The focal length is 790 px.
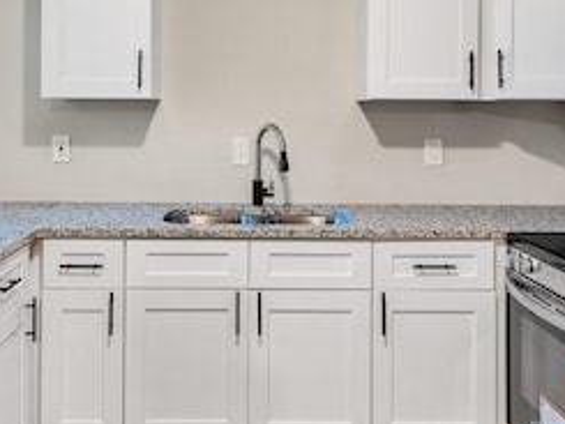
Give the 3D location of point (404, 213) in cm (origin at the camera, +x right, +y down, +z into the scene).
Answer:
(50, 0, 332)

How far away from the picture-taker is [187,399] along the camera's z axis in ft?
9.70

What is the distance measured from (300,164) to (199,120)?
1.61ft

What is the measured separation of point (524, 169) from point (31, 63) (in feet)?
7.40

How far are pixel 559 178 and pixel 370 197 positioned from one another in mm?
849

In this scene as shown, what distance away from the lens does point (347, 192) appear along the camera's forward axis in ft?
11.6

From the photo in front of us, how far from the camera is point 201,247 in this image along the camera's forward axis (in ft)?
9.47

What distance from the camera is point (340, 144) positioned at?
3518 mm

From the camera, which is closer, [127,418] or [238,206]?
[127,418]

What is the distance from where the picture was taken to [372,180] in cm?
355

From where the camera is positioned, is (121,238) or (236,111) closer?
(121,238)

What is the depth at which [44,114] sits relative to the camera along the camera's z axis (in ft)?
11.4

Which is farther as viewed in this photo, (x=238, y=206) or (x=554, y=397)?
(x=238, y=206)

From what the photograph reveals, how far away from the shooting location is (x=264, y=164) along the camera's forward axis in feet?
11.6

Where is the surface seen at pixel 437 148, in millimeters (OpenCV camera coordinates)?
(685, -290, 3541)

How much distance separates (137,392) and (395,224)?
1119 millimetres

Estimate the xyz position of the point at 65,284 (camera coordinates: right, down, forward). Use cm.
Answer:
(-79, 25, 290)

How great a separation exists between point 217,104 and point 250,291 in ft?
3.17

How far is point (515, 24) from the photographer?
3.07m

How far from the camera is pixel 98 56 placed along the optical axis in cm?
311

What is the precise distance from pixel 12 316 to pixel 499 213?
1950 mm
